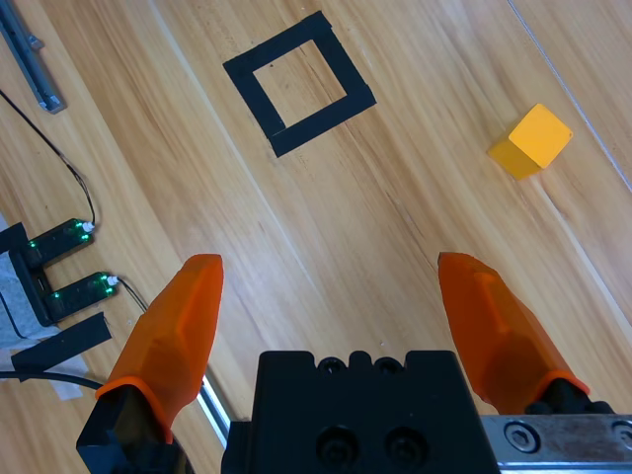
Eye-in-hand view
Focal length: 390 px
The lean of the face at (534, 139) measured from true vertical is 89°.
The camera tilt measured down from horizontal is 85°.
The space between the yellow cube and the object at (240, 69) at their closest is 0.11 m.
